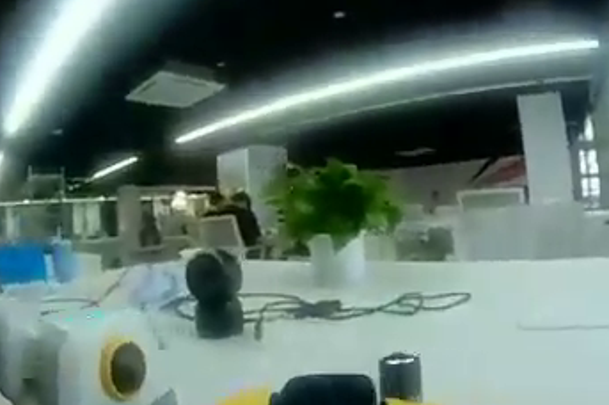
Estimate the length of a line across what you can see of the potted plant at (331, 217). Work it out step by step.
Physical size ≈ 26.7 cm
Endpoints: (293, 242), (386, 183)
Size in pixels = √((386 − 293)² + (242 − 183)²) = 110 px
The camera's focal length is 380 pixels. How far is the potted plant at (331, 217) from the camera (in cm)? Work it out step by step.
Distance from the camera = focal length × physical size ÷ size in pixels = 380 × 26.7 ÷ 110 = 92.2 cm
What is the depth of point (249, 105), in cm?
448.4
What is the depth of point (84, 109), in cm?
368.1
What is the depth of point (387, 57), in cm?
369.1
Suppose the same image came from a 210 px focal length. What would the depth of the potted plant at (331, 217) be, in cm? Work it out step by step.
Distance from the camera = focal length × physical size ÷ size in pixels = 210 × 26.7 ÷ 110 = 51.0 cm
